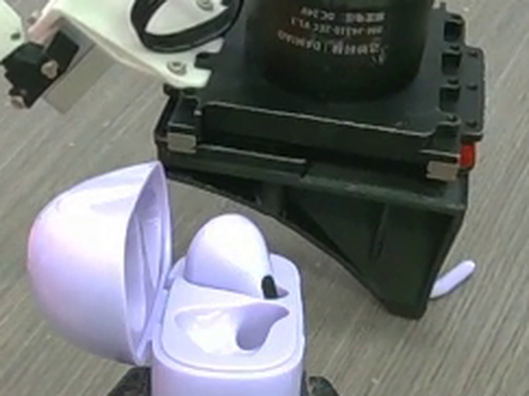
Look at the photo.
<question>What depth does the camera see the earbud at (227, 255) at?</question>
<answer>Approximately 5.1 in.</answer>
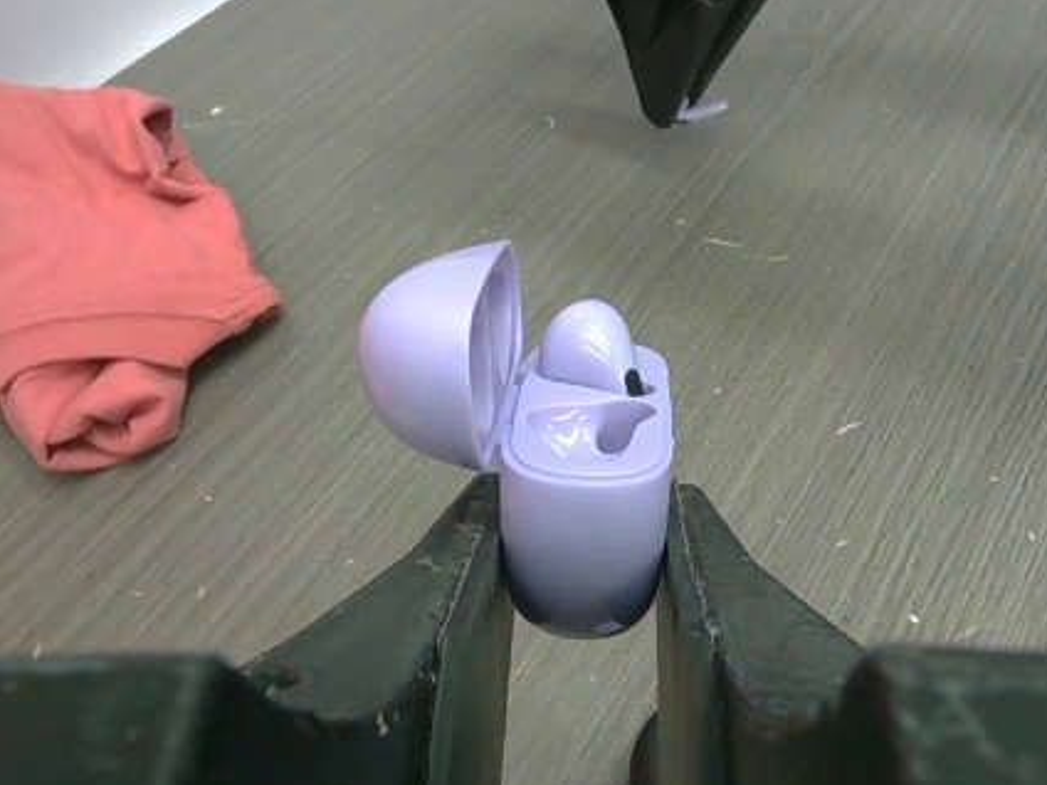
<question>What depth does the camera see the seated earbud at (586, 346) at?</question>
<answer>Approximately 5.1 in.</answer>
